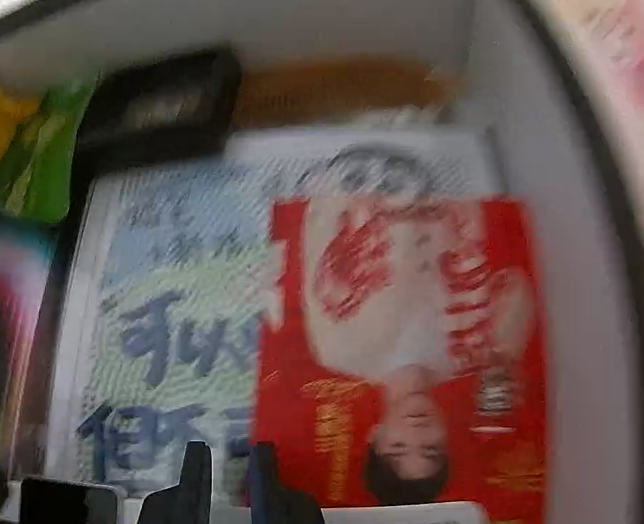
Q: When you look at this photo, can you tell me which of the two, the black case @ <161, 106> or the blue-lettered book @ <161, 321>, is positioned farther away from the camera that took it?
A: It would be the black case.
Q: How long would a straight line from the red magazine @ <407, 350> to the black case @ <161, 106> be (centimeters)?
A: Estimated: 13.1 cm.
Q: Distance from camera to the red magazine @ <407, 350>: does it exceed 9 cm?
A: Yes
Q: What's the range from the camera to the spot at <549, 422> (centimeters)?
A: Roughly 11.8 cm.
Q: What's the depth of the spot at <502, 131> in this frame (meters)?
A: That's 0.162 m.
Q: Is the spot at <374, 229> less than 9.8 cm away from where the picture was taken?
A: No
